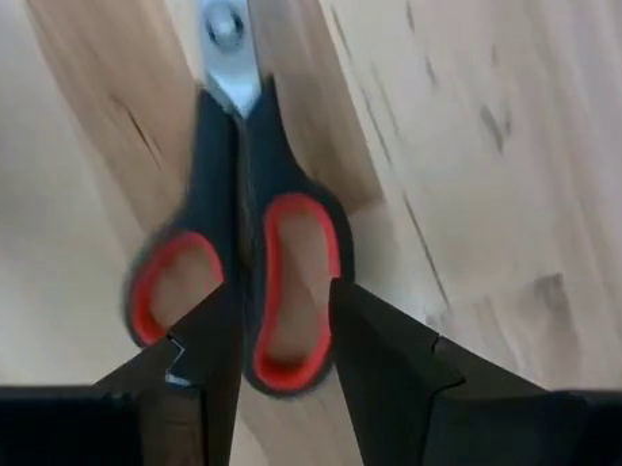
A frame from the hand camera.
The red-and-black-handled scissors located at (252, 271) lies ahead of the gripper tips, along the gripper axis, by 1.2 inches.
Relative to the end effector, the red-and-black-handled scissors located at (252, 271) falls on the left.
